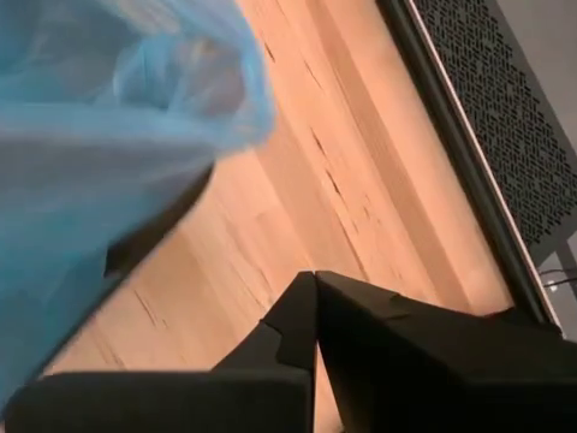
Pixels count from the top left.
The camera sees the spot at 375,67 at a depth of 0.387 meters.
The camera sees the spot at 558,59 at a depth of 1.552 meters.
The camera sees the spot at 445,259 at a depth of 0.399 meters.
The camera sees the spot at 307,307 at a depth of 0.081 meters.
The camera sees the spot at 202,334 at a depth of 0.321 meters.
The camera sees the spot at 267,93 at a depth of 0.351 meters.
